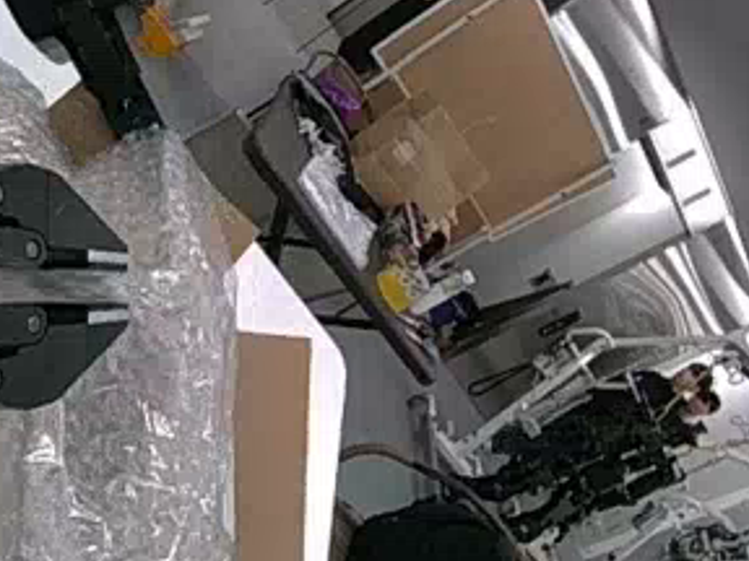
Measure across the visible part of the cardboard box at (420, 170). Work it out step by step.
Physical size ~ 36.3 cm
Opposite edges: (380, 118), (450, 208)
Size in pixels = sqrt((450 - 380)**2 + (208 - 118)**2) = 114 px
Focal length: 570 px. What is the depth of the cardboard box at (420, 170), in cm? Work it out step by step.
Depth = focal length * physical size / size in pixels = 570 * 36.3 / 114 = 181.5 cm
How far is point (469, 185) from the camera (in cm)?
181.8
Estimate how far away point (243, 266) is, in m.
0.68
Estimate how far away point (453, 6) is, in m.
2.98
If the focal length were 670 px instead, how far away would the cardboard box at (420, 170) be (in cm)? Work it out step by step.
Depth = focal length * physical size / size in pixels = 670 * 36.3 / 114 = 213.3 cm
